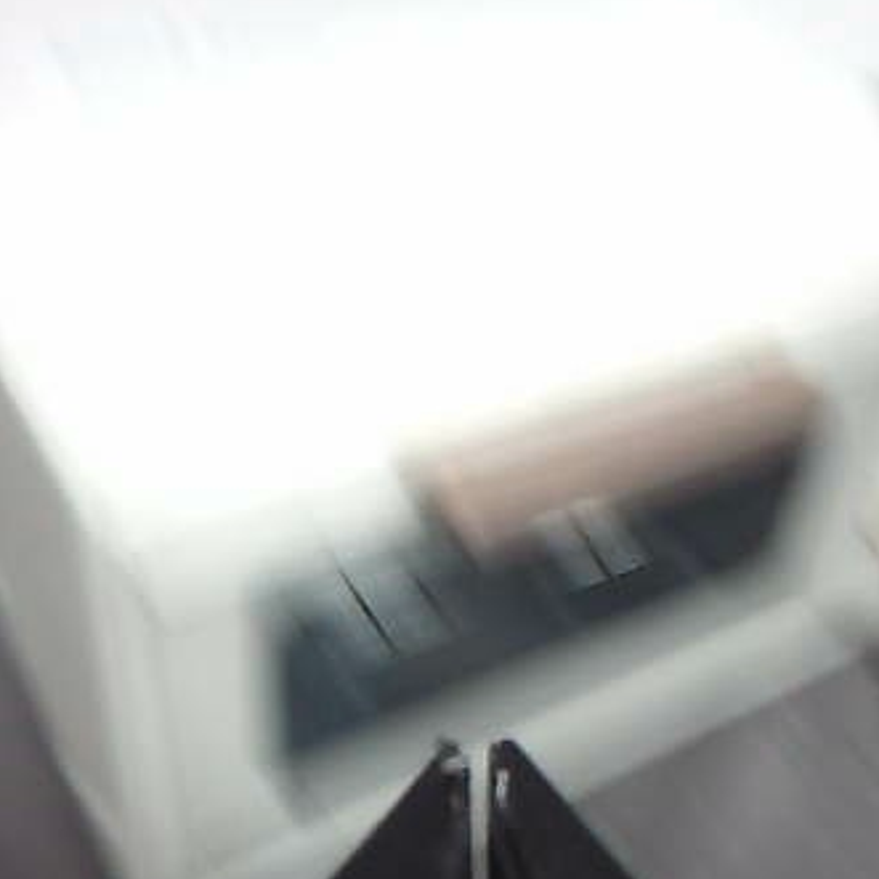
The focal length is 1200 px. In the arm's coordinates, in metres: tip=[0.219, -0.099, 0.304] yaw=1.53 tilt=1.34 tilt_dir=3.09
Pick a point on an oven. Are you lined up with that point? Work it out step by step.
Oven: pixel (463, 436)
Going straight down, the gripper lands: below the image
Gap right in the image ≈ -0.002 m
Gap up in the image ≈ 0.179 m
Image right, in the arm's axes = (cos(yaw), sin(yaw)) = (cos(1.53), sin(1.53)) = (0.041, 0.999)
Image up, in the arm's axes = (-sin(yaw), cos(yaw)) = (-0.999, 0.041)
Move = gap right * image right + gap up * image up = -0.002 * (0.041, 0.999) + 0.179 * (-0.999, 0.041) = (-0.179, 0.005) m
New position = tip + move = (0.219, -0.099) + (-0.179, 0.005) = (0.040, -0.094) m
Length of the move = sqrt((-0.179)^2 + 0.005^2) = 0.179 m
Lined up (within 0.02 m)? 0.179 >= 0.02, so no
